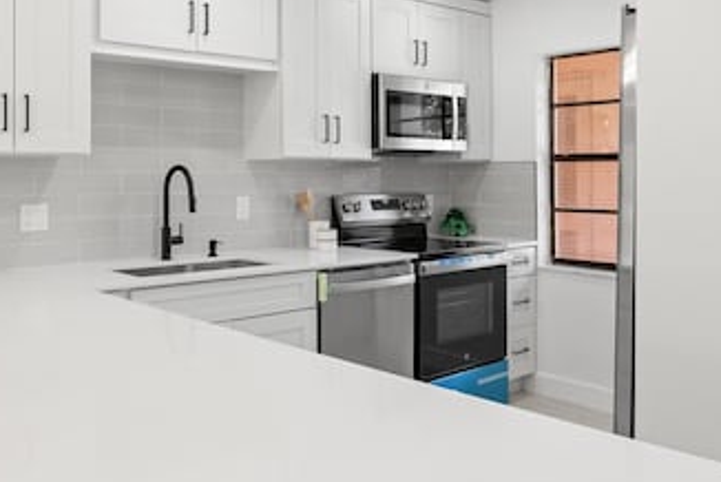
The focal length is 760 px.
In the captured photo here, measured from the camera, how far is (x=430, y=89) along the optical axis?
4.53m

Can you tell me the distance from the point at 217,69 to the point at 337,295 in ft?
4.16

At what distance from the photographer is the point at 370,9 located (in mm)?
4224

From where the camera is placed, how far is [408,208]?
16.1 ft

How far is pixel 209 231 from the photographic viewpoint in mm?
3863

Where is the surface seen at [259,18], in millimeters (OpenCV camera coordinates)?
(-494, -1086, 3613)

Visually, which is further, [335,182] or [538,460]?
[335,182]

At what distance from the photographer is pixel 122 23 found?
10.1 ft

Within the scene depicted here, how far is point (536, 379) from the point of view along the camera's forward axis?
4985 mm

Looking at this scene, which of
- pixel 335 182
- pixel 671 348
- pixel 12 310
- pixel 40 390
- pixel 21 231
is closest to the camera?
pixel 40 390

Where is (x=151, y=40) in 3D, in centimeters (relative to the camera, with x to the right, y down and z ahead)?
(-91, -88, 318)

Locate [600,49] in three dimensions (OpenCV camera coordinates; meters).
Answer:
(1.36, -1.11, 4.56)

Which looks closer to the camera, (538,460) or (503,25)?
(538,460)

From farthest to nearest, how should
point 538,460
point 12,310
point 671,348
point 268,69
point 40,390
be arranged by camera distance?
point 268,69 → point 671,348 → point 12,310 → point 40,390 → point 538,460

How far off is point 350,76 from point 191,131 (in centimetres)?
94

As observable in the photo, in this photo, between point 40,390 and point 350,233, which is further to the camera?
point 350,233

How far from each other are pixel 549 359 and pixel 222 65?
273 cm

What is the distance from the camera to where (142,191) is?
3.58 m

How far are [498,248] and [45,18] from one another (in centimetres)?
283

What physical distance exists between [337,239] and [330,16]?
121cm

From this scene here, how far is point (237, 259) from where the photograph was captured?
3712 millimetres

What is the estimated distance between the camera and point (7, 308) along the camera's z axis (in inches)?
81.2

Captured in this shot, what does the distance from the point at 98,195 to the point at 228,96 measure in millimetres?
933
